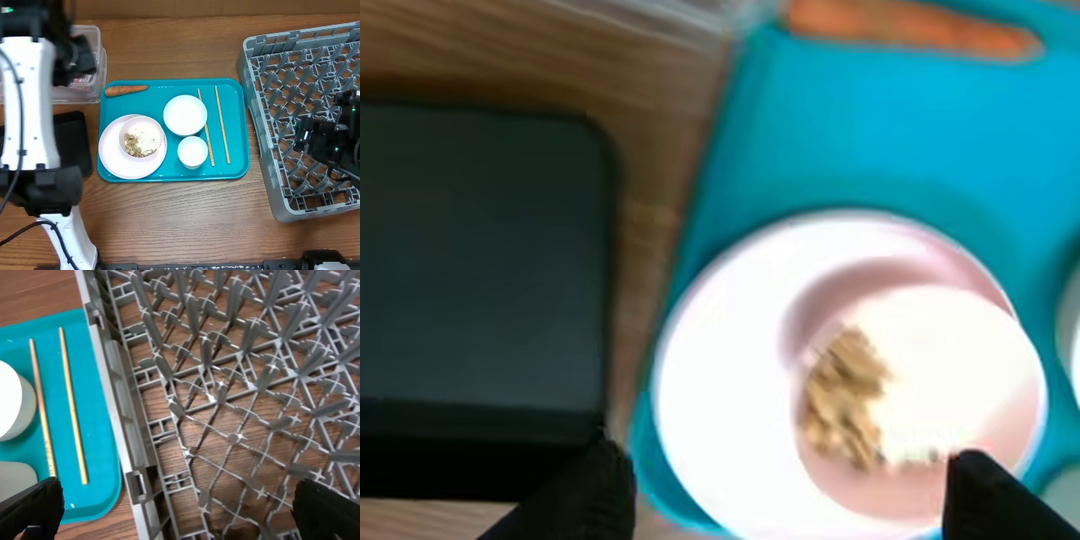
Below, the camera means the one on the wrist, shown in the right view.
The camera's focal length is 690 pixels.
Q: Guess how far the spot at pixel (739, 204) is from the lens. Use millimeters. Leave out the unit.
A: 334
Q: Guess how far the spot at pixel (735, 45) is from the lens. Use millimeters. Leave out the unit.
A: 311
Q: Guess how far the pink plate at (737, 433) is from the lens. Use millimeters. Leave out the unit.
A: 359
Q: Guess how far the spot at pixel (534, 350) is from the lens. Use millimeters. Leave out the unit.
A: 358
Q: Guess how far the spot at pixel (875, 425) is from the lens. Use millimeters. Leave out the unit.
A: 339
